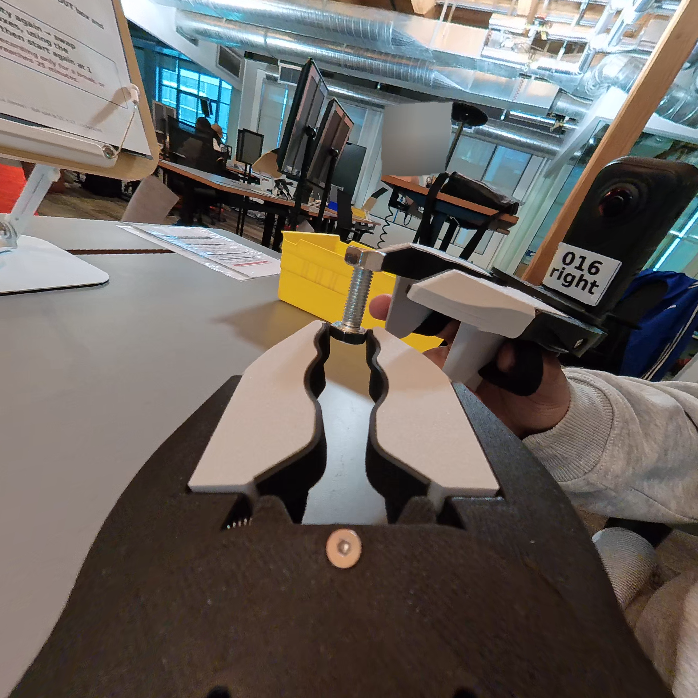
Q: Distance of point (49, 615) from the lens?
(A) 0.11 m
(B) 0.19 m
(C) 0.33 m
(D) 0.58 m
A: A
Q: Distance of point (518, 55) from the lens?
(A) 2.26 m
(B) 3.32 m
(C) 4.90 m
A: B
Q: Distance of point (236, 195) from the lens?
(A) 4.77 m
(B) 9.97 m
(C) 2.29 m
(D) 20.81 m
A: C
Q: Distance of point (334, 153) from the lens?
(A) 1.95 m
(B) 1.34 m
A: B
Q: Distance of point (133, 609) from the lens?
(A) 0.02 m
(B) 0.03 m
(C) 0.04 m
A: C
